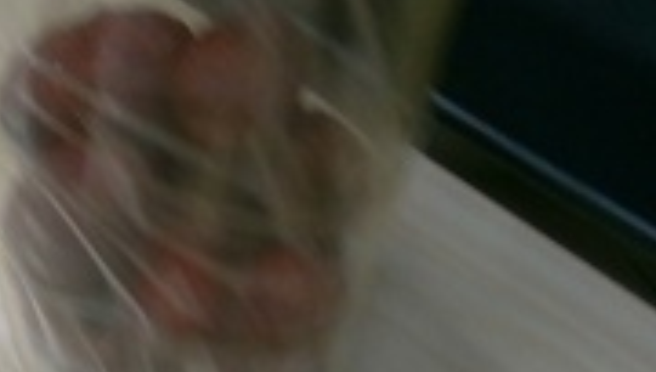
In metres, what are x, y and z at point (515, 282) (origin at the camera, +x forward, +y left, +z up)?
(0.177, -0.040, -0.021)

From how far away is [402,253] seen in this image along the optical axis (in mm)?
178

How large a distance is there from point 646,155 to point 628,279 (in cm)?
2.7

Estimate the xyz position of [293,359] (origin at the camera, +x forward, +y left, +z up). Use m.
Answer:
(0.127, 0.006, -0.028)

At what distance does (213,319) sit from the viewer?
0.114 metres

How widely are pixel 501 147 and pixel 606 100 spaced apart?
3.0 centimetres

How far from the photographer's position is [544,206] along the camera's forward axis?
19.5 cm

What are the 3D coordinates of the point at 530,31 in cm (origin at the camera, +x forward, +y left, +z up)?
(21.4, -5.0, 3.9)

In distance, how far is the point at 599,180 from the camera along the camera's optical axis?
0.585 feet

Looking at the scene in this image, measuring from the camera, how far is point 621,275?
0.600 ft

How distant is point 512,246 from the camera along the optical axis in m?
0.184

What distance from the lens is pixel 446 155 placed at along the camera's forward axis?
202 millimetres

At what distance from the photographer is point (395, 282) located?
0.172 metres

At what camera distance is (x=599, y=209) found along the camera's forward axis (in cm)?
17.5

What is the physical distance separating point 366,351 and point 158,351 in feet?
0.179
